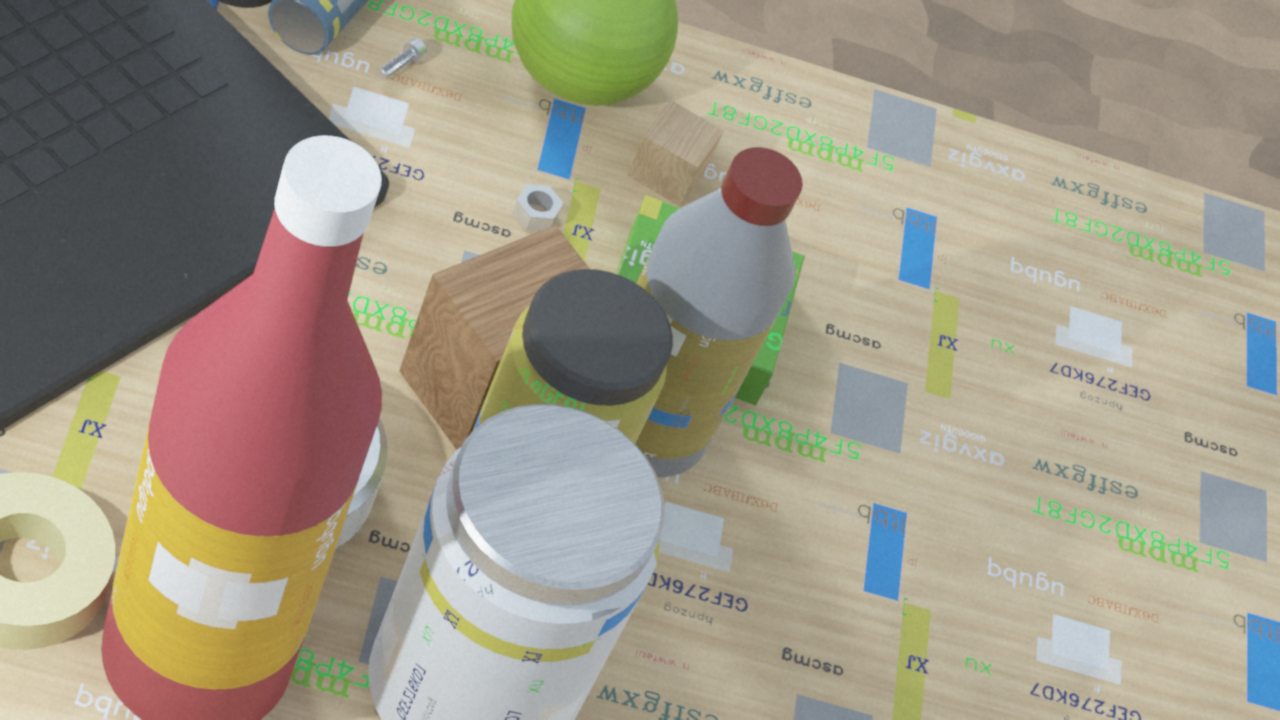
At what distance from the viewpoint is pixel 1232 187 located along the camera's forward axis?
2.294 m

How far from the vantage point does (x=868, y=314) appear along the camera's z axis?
122.0 cm

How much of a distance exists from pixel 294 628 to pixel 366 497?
101 mm

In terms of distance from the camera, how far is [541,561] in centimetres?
90.6

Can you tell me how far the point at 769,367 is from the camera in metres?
1.149

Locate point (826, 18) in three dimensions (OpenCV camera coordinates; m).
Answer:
(0.166, -0.304, 2.278)

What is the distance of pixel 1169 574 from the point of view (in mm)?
1177

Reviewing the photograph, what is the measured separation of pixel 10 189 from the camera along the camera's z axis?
110.8 cm

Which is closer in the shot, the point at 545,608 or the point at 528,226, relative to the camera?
the point at 545,608

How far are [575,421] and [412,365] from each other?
0.184m

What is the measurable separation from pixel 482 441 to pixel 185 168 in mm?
283

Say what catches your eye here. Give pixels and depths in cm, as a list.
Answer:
- bolt [409,54]: 122.6 cm
- jar [520,571]: 90.2 cm

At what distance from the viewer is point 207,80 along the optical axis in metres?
1.175

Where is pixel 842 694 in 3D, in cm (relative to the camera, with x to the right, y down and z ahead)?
(8.6, 14.3, 108.9)

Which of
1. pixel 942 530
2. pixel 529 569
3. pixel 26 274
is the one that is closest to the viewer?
pixel 529 569

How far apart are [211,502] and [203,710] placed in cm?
14.1

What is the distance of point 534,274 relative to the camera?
1.085 metres

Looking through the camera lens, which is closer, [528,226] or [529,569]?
[529,569]
